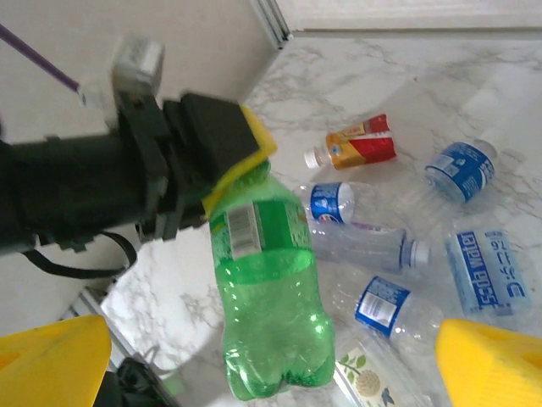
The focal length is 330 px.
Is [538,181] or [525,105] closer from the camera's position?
[538,181]

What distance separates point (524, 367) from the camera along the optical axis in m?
0.064

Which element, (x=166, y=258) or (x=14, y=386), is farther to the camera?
(x=166, y=258)

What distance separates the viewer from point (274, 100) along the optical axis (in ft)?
2.237

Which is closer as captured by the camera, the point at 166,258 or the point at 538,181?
the point at 538,181

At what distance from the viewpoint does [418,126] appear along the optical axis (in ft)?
1.636

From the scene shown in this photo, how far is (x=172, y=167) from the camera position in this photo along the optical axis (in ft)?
0.571

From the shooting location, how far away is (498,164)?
41.9 cm

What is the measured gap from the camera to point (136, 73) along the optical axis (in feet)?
0.690

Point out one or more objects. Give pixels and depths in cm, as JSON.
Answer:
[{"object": "green bottle", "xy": [269, 297], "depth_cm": 17.0}]

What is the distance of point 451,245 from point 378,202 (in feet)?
0.332

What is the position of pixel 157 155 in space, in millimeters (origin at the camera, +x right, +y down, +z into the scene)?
(-54, -24, 161)

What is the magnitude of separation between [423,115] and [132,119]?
464 mm

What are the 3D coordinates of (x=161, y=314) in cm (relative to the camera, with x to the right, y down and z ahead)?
(-18.2, 17.9, 55.1)

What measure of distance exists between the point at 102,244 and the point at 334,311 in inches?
19.16

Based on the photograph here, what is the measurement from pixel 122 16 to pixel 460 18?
0.568 metres

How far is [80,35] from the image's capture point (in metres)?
0.525

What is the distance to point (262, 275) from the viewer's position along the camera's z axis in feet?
0.564
